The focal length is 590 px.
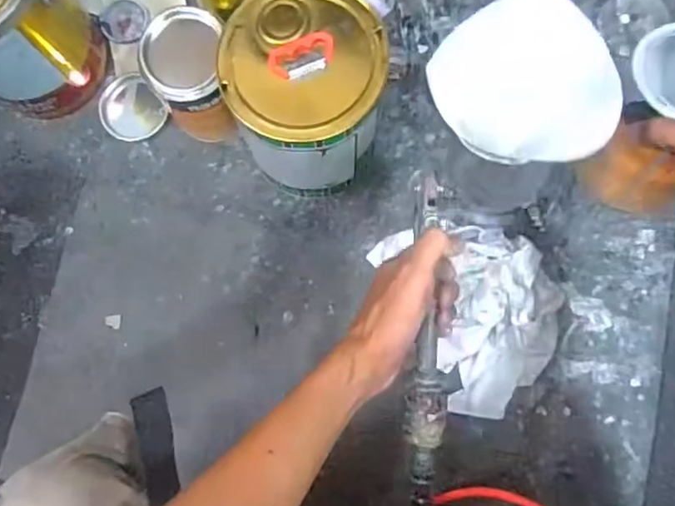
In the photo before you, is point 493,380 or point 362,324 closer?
point 362,324

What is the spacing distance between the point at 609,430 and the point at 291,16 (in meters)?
0.562

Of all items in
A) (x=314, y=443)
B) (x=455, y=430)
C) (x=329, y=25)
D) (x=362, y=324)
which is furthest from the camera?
(x=455, y=430)

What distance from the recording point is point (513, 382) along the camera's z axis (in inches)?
27.02

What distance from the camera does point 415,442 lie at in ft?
1.626

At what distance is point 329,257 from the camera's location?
721 mm

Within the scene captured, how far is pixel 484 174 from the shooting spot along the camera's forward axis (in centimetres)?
72.5

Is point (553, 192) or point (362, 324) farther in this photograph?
point (553, 192)

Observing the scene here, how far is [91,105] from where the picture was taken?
763mm

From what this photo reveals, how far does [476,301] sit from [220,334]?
30.0 centimetres

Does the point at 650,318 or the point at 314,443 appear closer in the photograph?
the point at 314,443

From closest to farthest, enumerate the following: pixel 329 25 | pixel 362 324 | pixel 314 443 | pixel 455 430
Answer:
pixel 314 443 → pixel 362 324 → pixel 329 25 → pixel 455 430

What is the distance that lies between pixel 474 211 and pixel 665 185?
0.809 ft

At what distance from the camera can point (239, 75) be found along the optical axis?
0.554 metres

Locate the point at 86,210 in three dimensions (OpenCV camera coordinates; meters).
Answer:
(-0.318, -0.054, 0.727)

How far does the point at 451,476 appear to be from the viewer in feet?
2.207

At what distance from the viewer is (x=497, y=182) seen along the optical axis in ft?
2.362

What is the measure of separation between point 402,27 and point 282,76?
21.8 cm

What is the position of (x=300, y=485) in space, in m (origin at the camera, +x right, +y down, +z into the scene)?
(-0.023, 0.143, 0.361)

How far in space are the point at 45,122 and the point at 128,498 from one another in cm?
57.9

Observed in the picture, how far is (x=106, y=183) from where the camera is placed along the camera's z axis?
0.737 metres

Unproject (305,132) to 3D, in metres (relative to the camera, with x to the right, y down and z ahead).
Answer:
(-0.032, -0.113, 0.557)

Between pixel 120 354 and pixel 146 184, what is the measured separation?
0.215m
